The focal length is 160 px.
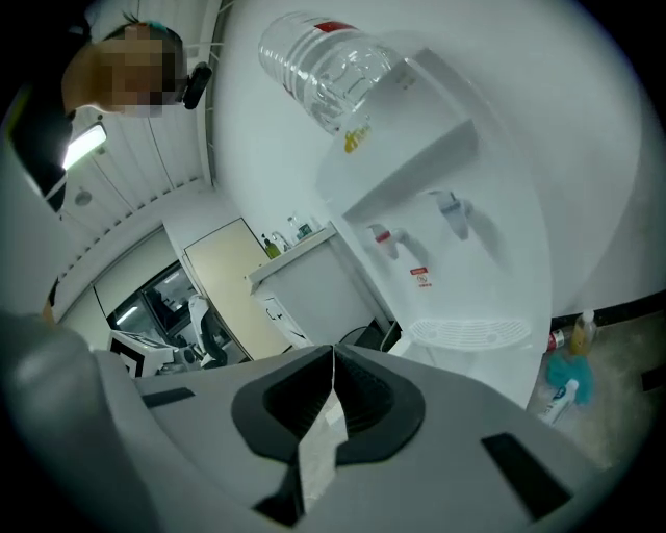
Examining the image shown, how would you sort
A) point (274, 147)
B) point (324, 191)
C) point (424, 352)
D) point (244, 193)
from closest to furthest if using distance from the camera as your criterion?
point (324, 191) < point (424, 352) < point (274, 147) < point (244, 193)

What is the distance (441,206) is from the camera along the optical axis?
0.151 m

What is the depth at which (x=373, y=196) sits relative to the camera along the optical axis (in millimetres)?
229

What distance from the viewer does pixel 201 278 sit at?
164.2 cm

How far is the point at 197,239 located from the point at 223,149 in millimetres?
1273

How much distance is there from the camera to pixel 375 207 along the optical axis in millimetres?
253

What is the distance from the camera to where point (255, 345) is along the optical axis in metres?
1.639

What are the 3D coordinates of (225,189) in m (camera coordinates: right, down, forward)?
(-1.608, -1.131, 1.928)

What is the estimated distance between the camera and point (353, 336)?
0.826m

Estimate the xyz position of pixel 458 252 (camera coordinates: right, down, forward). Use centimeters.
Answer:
(18.6, -2.0, 19.8)

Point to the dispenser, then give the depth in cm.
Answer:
(438, 229), 20.4 cm

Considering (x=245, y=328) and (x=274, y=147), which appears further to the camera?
(x=245, y=328)

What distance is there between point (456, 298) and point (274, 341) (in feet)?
6.375

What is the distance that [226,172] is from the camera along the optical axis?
155.5cm

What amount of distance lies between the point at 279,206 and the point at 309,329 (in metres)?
0.916

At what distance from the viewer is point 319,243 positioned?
0.804m

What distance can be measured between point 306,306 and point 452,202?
27.04 inches

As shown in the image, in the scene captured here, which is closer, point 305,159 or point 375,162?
point 375,162
